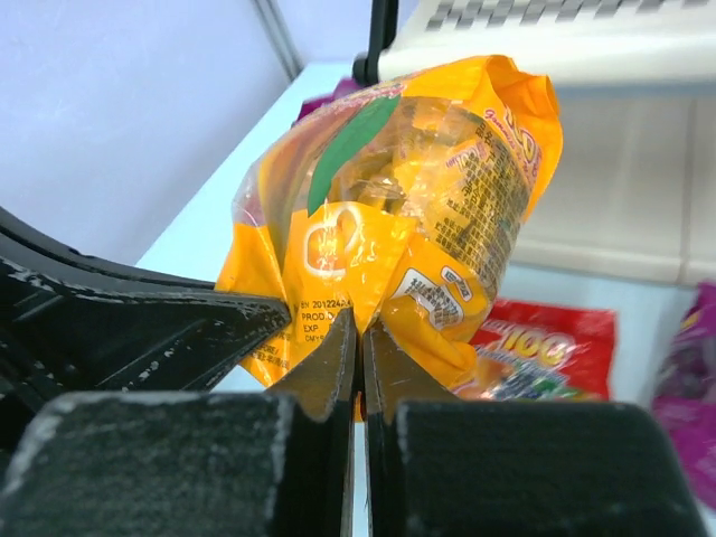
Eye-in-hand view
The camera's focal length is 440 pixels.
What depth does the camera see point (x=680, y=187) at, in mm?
About 421 millimeters
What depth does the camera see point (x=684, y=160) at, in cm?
About 43.8 centimeters
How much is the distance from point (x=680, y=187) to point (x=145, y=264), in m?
About 0.675 meters
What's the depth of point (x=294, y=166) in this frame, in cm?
About 16.2 centimeters
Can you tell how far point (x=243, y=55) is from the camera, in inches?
About 31.1 inches
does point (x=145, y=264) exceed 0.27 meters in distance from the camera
Yes
